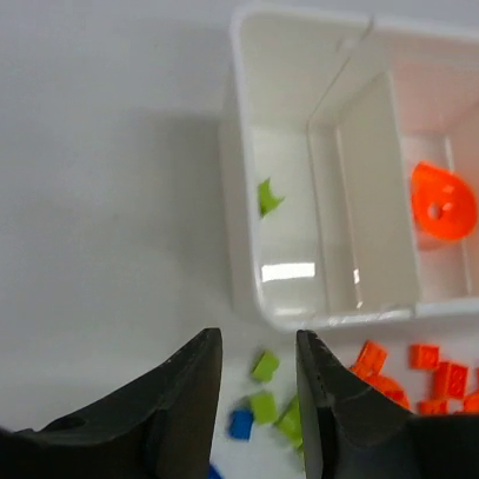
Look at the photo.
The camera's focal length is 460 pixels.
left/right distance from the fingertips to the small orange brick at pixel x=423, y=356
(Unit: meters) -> right: 0.097 m
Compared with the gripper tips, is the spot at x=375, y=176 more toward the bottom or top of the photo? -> top
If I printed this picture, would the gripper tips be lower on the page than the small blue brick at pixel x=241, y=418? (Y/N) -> N
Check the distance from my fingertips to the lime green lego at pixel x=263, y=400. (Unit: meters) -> 0.112 m
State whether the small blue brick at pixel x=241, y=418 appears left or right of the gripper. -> left
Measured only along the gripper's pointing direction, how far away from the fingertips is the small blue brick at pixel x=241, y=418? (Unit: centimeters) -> 2.3 cm
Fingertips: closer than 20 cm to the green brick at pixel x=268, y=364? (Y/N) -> Y
